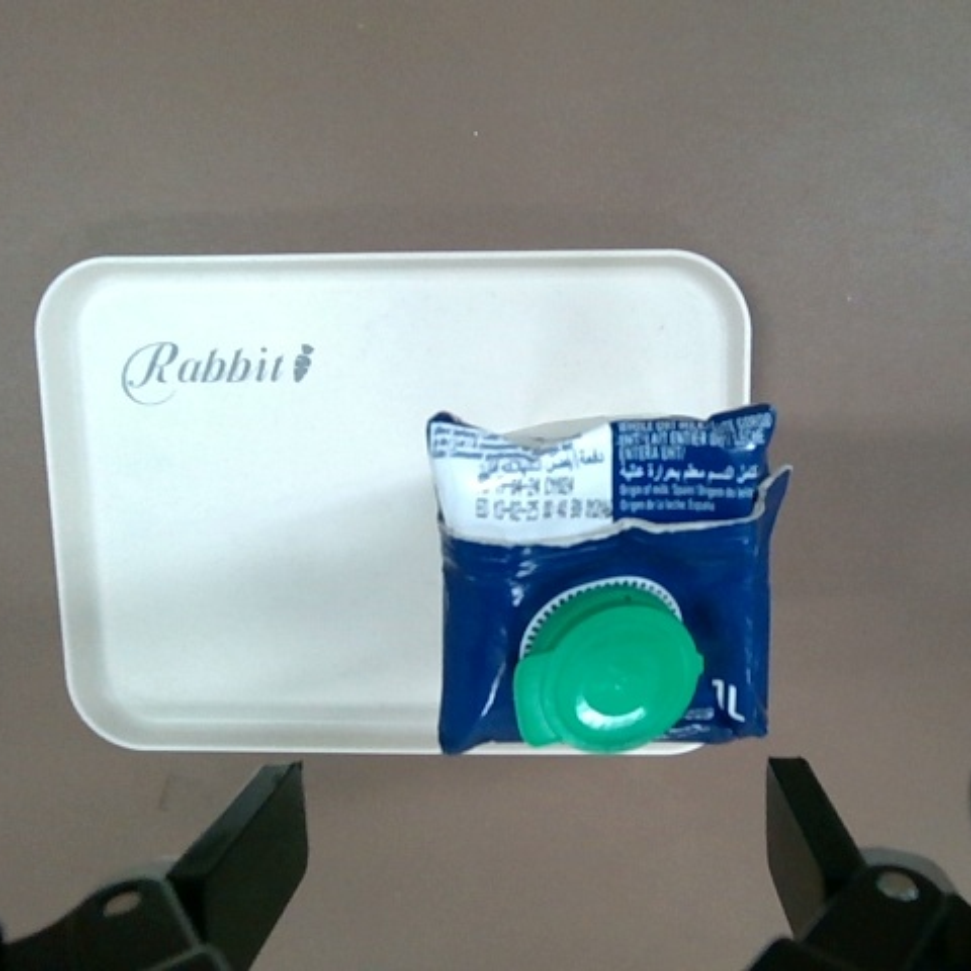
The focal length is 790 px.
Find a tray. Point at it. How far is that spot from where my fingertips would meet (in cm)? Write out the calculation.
Where the fingertips would meet: pixel (536, 773), depth: about 16.4 cm
Tray: pixel (239, 403), depth: about 34.0 cm
Ahead = object depth - fingertip depth = 34.0 - 16.4 = 17.6 cm
Right of the fingertips: about -14.1 cm
Down from the fingertips: about -9.7 cm
Distance = sqrt(ahead^2 + right^2 + down^2) = sqrt(17.6^2 + (-14.1)^2 + (-9.7)^2) = 24.5 cm
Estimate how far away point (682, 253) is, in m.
0.324
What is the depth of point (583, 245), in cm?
33.0
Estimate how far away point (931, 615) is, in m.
0.347
